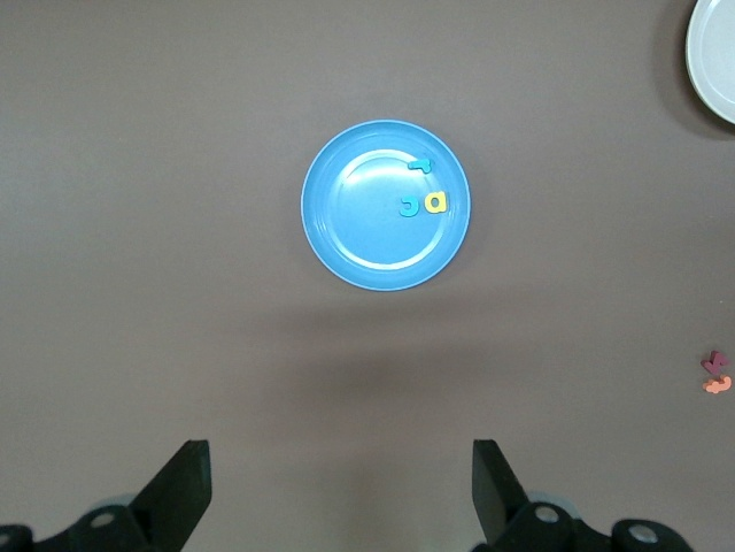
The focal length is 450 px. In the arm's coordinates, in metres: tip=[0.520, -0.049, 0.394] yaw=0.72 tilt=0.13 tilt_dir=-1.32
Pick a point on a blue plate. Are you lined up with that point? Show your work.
Blue plate: at (386, 190)
Where the gripper would land: (381, 266)
Error right in the picture ~ 0.007 m
Error up in the picture ~ 0.091 m
Picture right, in the arm's axes = (cos(yaw), sin(yaw)) = (cos(0.72), sin(0.72)) = (0.752, 0.659)
Picture up, in the arm's axes = (-sin(yaw), cos(yaw)) = (-0.659, 0.752)
Move = error right * picture right + error up * picture up = 0.007 * (0.752, 0.659) + 0.091 * (-0.659, 0.752) = (-0.055, 0.073) m
Target = tip + move = (0.520, -0.049) + (-0.055, 0.073) = (0.465, 0.024) m
Distance to move = sqrt((-0.055)**2 + 0.073**2) = 0.091 m
Lined up (within 0.02 m)? 0.091 >= 0.02, so no
